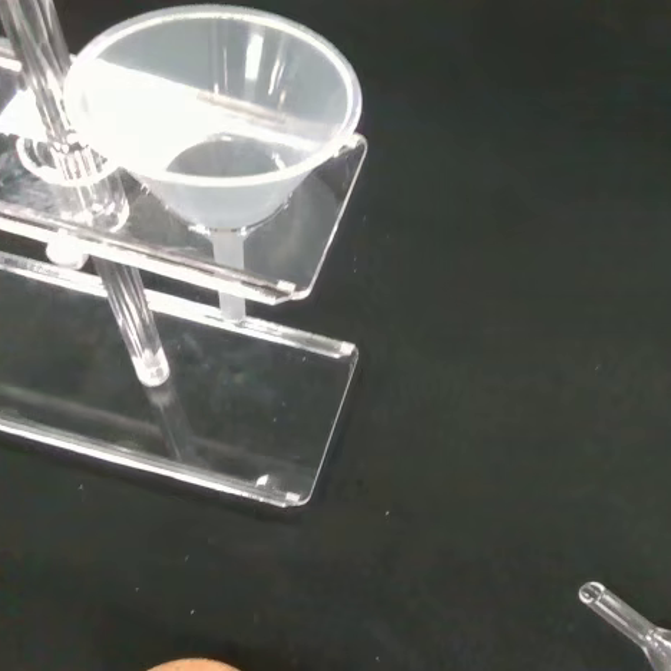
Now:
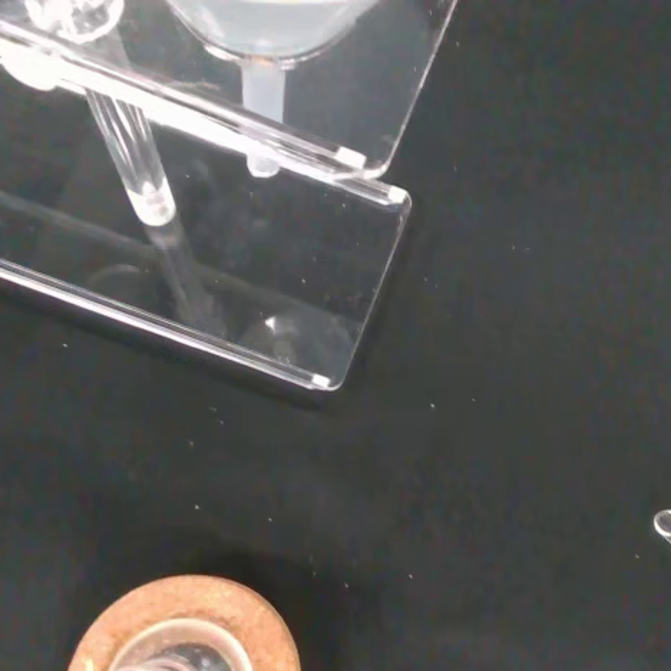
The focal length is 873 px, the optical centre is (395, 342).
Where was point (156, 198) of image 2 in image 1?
[154, 362]
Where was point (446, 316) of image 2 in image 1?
[393, 439]
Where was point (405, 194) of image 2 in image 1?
[353, 347]
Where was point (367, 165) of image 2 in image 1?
[296, 289]
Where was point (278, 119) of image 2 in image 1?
[239, 268]
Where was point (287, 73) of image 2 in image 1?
[243, 241]
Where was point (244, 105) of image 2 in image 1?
[215, 261]
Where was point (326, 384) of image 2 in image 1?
[296, 499]
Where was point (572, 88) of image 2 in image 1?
[480, 260]
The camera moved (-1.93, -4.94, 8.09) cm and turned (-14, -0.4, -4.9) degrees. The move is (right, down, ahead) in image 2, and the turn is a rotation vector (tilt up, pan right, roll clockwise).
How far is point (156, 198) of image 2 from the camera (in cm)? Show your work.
Same point in image 1: (154, 362)
Lens distortion: small
Corrected for the turn = (154, 362) rotated by (14, 0.4, 4.9) degrees = (162, 125)
Parallax in y = 125 − 198 = -73 px
Pixels from centre = 125 − 342 = -217 px
Depth = (focal length × move down − pixels from centre × move ahead) ÷ parallax = (873 × (-4.94) − (-217) × 8.09) ÷ (-73) = (-4312.62 − (-1755.53)) ÷ (-73) = -2557.09 ÷ (-73) = 35.0 cm
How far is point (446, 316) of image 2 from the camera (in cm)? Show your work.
Same point in image 1: (393, 439)
Lens distortion: small
Corrected for the turn = (393, 439) rotated by (14, 0.4, 4.9) degrees = (400, 225)
Parallax in y = 225 − 316 = -91 px
Pixels from centre = 225 − 342 = -117 px
Depth = (focal length × move down − pixels from centre × move ahead) ÷ parallax = (873 × (-4.94) − (-117) × 8.09) ÷ (-91) = (-4312.62 − (-946.53)) ÷ (-91) = -3366.09 ÷ (-91) = 37.0 cm
